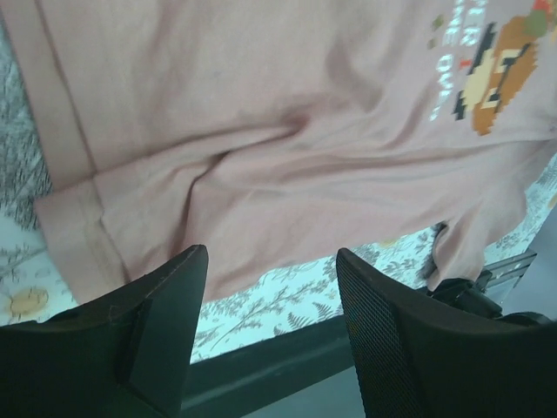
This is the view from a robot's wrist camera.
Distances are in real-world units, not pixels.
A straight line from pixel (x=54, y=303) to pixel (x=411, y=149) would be 0.30 meters long.
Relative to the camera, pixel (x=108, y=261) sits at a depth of 0.21 meters.
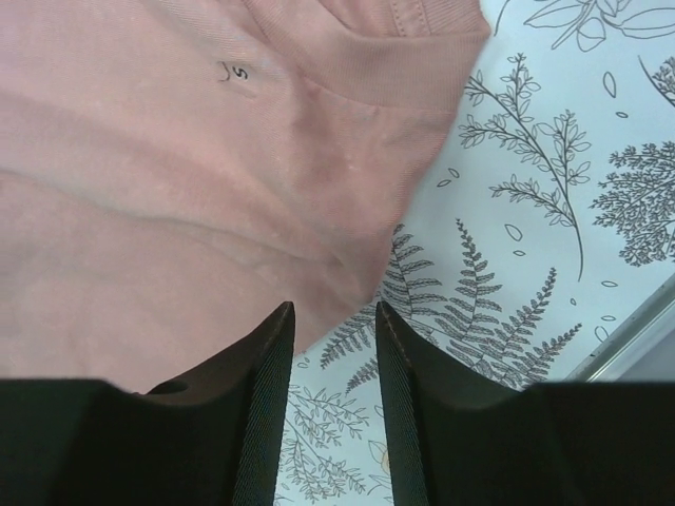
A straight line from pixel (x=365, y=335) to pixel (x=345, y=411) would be 0.05 meters long.
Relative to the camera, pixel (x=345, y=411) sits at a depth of 0.21 meters.
